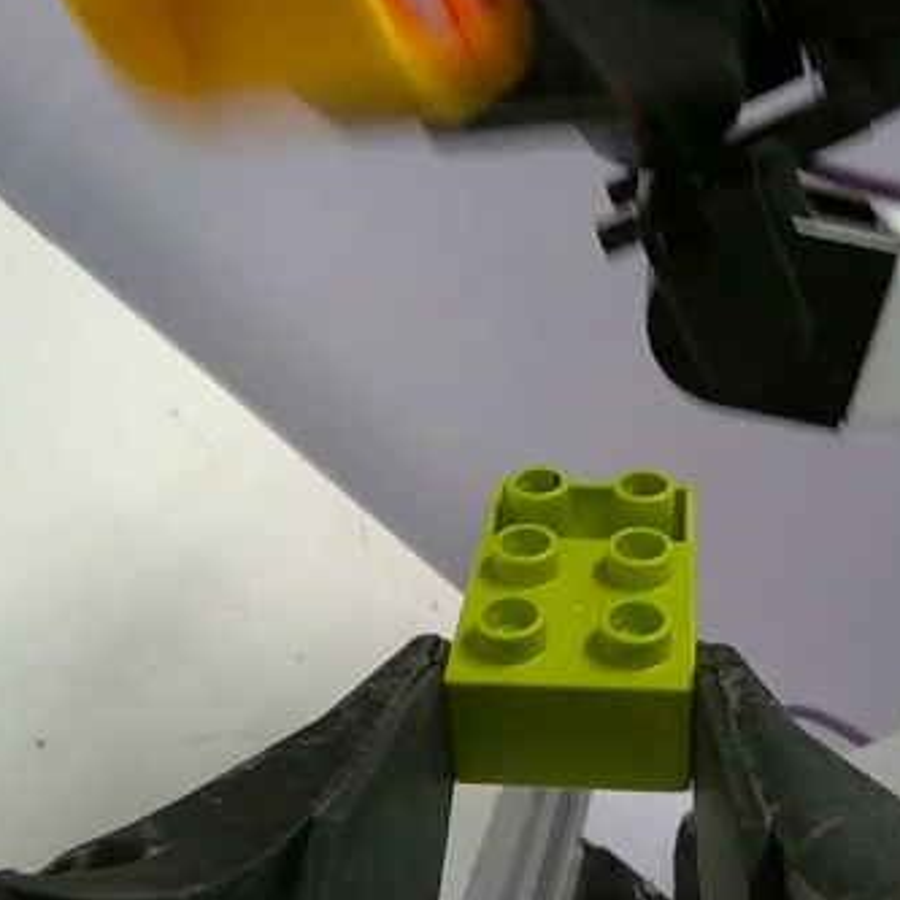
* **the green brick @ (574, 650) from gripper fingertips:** 0.014 meters
